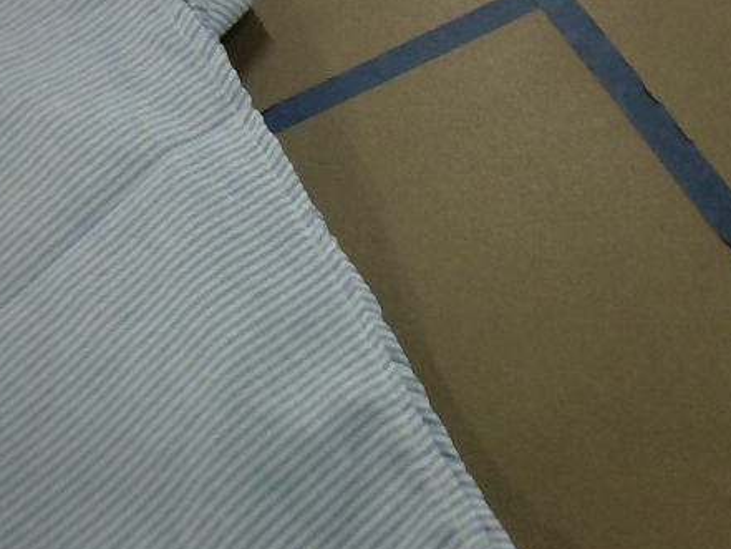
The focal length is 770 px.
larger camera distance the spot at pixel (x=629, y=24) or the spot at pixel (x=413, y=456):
spot at pixel (x=629, y=24)
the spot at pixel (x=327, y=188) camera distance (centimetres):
21
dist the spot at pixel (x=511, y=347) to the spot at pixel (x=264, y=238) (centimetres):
6
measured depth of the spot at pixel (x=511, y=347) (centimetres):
18
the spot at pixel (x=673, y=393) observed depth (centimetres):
17
